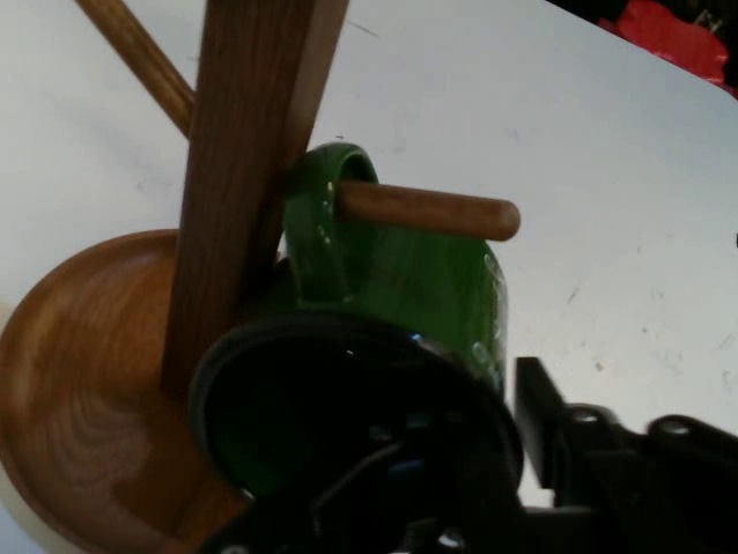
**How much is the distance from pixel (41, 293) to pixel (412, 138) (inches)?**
9.7 in

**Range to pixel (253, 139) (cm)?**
16.5 cm

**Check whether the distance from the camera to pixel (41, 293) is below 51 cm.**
yes

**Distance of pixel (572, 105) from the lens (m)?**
0.525 m

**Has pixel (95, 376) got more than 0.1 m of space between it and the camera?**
yes

